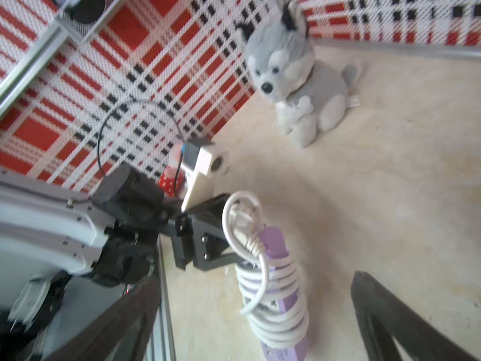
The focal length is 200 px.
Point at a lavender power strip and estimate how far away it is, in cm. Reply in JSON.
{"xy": [272, 235], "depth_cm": 22.8}
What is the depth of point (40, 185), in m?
0.27
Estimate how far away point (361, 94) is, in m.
0.43
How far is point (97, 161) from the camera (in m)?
0.64
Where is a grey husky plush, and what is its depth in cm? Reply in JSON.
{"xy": [298, 81], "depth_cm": 33.6}
